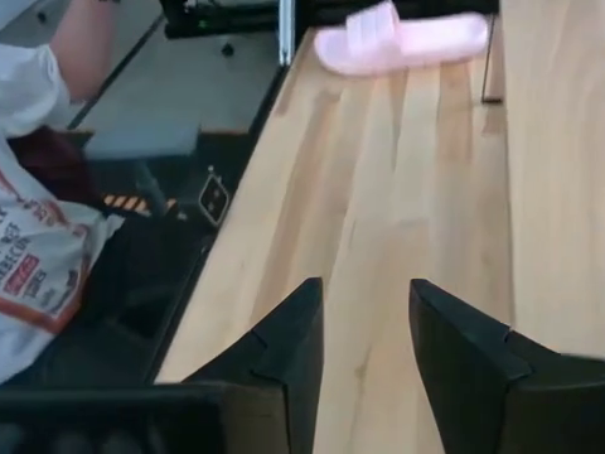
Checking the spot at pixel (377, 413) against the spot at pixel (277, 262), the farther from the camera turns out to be the spot at pixel (277, 262).
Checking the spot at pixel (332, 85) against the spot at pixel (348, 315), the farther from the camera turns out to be the spot at pixel (332, 85).
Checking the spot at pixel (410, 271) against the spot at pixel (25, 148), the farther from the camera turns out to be the spot at pixel (25, 148).
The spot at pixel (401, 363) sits 33.6 centimeters from the camera.
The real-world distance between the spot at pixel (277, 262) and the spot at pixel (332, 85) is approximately 30.4 centimeters.
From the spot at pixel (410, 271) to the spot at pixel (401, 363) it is 8.9 centimeters.
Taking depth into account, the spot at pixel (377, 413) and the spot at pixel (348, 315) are 8.7 centimeters apart.
